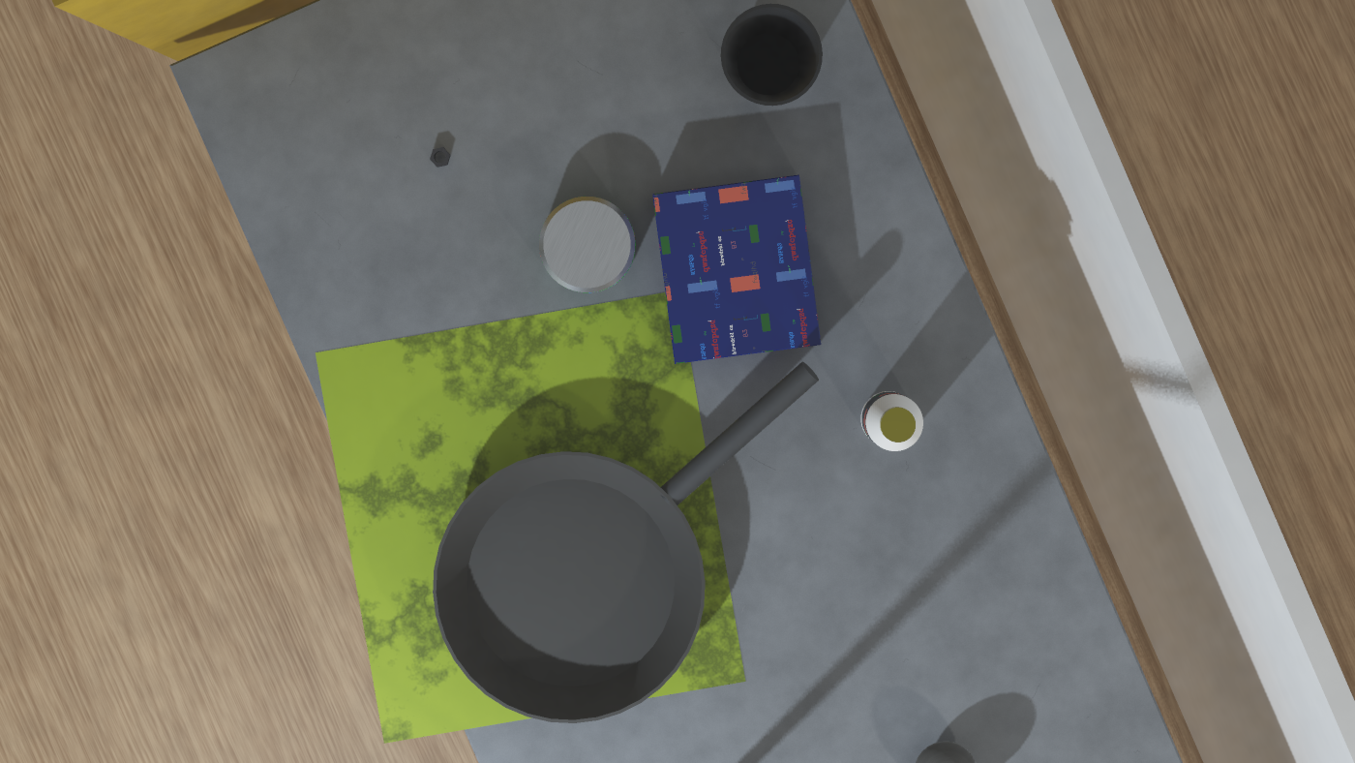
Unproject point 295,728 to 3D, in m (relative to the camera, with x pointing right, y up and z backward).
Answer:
(-0.456, -0.415, -3.407)

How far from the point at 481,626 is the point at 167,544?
3.127 ft

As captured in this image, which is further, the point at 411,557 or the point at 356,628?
the point at 356,628

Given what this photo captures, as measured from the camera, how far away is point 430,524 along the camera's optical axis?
100.50 inches

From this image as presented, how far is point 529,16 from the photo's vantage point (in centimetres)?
253.8

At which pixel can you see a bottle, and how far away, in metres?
(891, 420), 2.427 metres

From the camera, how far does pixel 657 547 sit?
254.9cm

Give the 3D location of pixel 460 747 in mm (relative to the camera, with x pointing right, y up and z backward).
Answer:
(-260, -438, -3408)

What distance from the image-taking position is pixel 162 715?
340.7 centimetres

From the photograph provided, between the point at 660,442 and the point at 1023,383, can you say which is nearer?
the point at 660,442

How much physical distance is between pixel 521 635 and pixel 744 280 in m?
0.376

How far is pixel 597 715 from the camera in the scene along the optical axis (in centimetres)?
251.5

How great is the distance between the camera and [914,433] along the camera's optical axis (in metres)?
2.449

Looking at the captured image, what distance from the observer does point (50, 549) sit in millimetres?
3401

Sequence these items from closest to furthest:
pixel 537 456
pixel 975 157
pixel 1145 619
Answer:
pixel 537 456
pixel 975 157
pixel 1145 619

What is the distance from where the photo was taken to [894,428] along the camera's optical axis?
7.962 ft

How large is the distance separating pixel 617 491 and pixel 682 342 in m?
0.150

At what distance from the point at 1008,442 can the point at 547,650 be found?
1.483ft

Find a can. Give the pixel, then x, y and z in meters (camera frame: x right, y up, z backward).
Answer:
(587, 244), at (-0.080, 0.121, -2.509)
